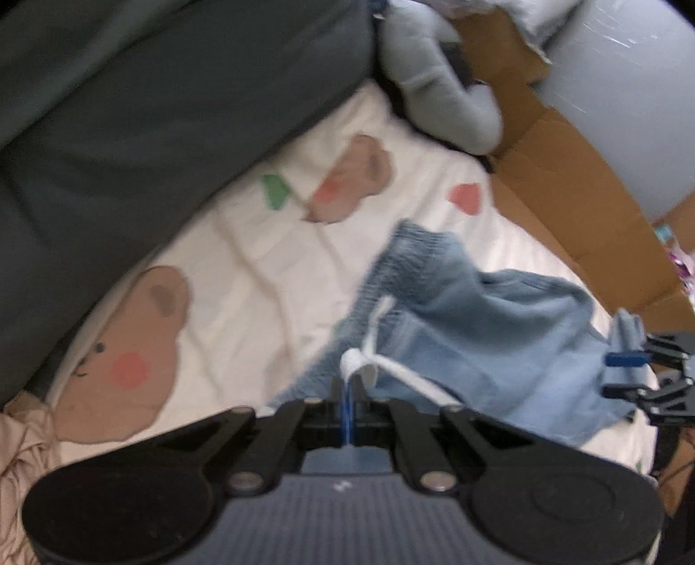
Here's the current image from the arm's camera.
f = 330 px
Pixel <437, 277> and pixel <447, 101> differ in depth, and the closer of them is pixel <437, 277>.
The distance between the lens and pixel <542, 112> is 49.1 cm.
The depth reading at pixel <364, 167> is 39.5 cm.
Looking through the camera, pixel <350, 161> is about 39.2 cm away.
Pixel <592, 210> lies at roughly 51.1 cm from the camera.
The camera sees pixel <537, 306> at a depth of 35.0 cm.
